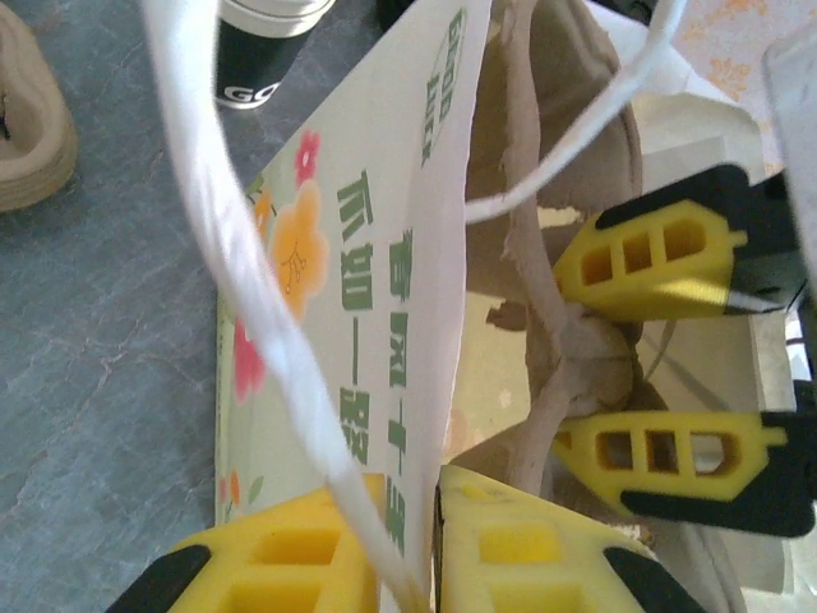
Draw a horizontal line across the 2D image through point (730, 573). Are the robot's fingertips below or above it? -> Above
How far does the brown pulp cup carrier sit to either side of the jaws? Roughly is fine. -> Left: 0.18 metres
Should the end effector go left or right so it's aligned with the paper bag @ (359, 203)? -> Left
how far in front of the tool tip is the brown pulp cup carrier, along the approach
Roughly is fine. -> Approx. 0.18 metres
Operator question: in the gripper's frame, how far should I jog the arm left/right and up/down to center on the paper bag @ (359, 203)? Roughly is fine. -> Left: 0.01 metres, then up: 0.04 metres
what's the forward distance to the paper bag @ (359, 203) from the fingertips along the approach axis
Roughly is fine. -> Approx. 0.06 metres
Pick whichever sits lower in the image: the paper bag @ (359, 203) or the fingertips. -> The fingertips
